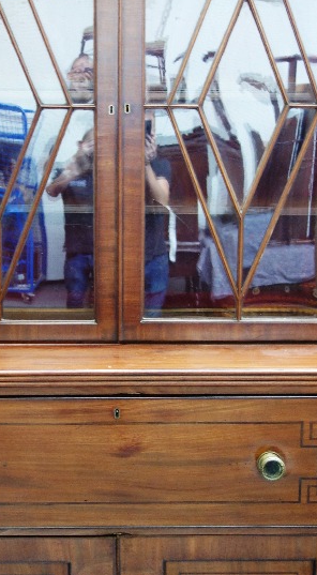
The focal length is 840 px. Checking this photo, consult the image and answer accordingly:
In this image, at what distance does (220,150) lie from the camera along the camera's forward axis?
1.48 m

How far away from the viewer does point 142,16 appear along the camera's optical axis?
4.67 feet

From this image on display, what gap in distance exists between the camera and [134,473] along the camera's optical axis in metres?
1.36

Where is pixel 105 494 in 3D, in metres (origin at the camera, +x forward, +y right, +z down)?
(1.36, -0.09, 0.34)

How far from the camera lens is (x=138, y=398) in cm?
135

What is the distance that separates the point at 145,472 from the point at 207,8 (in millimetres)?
784

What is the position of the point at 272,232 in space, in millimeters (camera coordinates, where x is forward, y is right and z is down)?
(1507, 202, -97)

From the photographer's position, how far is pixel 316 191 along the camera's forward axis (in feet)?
4.95

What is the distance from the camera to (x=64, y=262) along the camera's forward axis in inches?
59.0

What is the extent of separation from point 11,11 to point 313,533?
101 cm

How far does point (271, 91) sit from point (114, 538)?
0.81 meters

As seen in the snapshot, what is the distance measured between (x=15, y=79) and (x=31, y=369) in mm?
507

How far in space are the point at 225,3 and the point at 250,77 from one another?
5.1 inches

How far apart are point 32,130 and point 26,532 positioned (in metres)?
0.69

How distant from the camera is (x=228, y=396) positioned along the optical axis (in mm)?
1357

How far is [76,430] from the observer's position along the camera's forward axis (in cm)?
135

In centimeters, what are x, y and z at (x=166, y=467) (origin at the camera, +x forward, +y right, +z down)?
(137, 1, 29)

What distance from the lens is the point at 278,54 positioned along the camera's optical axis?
1.46 metres
